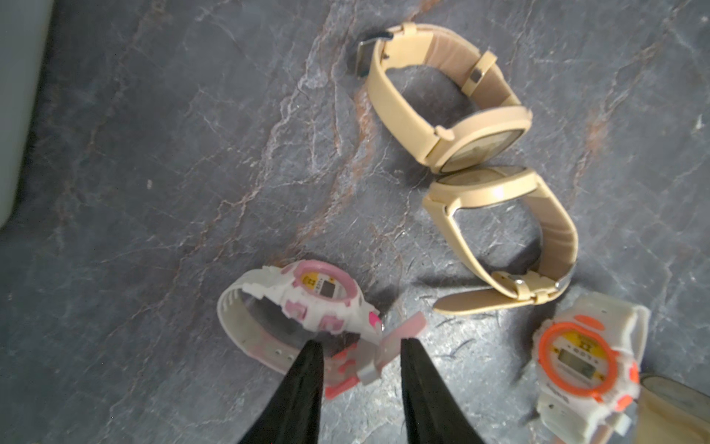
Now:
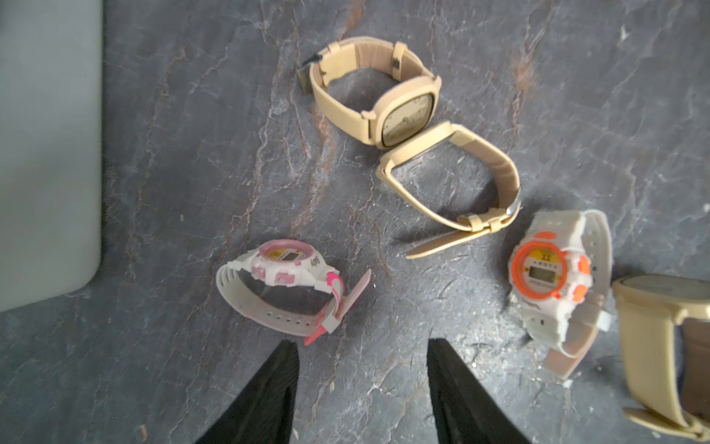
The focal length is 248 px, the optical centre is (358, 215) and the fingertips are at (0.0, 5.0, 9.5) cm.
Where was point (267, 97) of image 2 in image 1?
[301, 61]
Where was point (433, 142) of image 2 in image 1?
[516, 193]
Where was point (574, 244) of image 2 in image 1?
[625, 344]
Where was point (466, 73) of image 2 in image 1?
[540, 112]
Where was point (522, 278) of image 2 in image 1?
[549, 358]
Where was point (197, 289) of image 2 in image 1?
[153, 283]
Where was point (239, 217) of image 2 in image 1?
[230, 204]
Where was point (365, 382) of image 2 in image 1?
[347, 435]
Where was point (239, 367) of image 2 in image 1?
[191, 392]
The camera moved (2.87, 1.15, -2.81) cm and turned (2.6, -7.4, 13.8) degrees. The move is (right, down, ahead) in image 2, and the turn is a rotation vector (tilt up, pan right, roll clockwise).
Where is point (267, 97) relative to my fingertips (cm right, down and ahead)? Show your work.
In image 1: (301, 61)
Lens distortion: small
With the camera's turn undone = (301, 61) rotated by (-2.6, 7.4, -13.8) degrees = (303, 93)
Shift in x = 303 - 267 = 36 px
Pixels from centre = 303 - 358 = -55 px
Depth = (focal length · move right - pixels from centre · move ahead) / shift = (248 · 2.87 - (-55) · (-2.81)) / 36 = (711.76 - 154.55) / 36 = 557.21 / 36 = 15.5 cm
Right of the camera ≈ -5.7 cm
Down from the camera ≈ -6.9 cm
From the fingertips = (right, down, depth) - fingertips = (-5.7, -6.9, 15.5) - (0.0, 5.0, 9.5) = (-5.7, -11.9, 6.0) cm
Would the fingertips close on that exact spot? no
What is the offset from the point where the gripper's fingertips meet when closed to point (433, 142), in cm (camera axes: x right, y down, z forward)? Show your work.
In image 1: (516, 193)
Lens distortion: small
With the camera's turn undone = (516, 193) rotated by (-2.6, 7.4, -13.8) degrees = (554, 158)
Shift in x = 554 - 433 = 121 px
Pixels from centre = 554 - 358 = 196 px
Depth = (focal length · move right - pixels from centre · move ahead) / shift = (248 · 2.87 - 196 · (-2.81)) / 121 = (711.76 - (-550.76)) / 121 = 1262.52 / 121 = 10.4 cm
Right of the camera ≈ 3.1 cm
Down from the camera ≈ -2.9 cm
From the fingertips = (right, down, depth) - fingertips = (3.1, -2.9, 10.4) - (0.0, 5.0, 9.5) = (3.1, -7.9, 0.9) cm
Would the fingertips close on that exact spot? no
